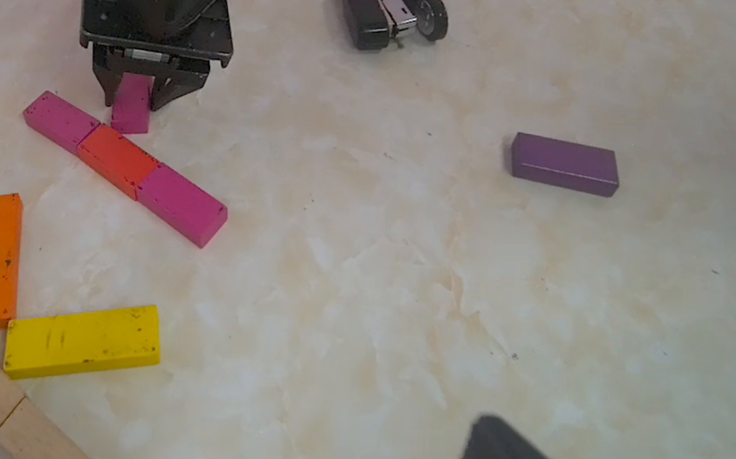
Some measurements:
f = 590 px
- Work out which of the yellow block near (79,340) and the coloured stem near (118,160) is closer to the camera.
- The yellow block.
- Looking at this photo, what's the depth of the purple block near (564,165)?
- 0.450 meters.
- Depth of pixel (687,158) minus depth of pixel (697,346)?
- 0.075 meters.
- If I'm looking through this camera, how far away is pixel (11,411)?
- 0.300 meters.
- What's the camera depth reading for the counter near (354,361)?
- 0.370 meters.
- Depth estimate for pixel (635,245), please.
- 0.445 meters.
- Distance of pixel (399,363) from the lens?
- 0.375 meters.
- Is pixel (119,447) more in the foreground than pixel (494,217)? Return a boolean.
- True
